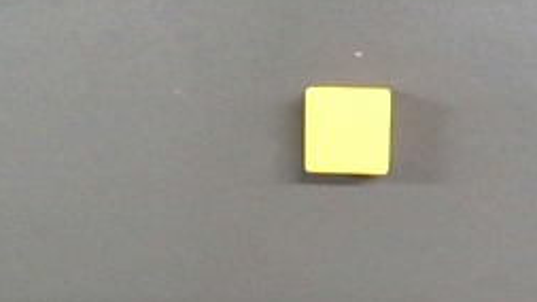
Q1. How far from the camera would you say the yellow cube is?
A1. 48.6 cm.

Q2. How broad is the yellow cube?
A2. 5.0 cm.

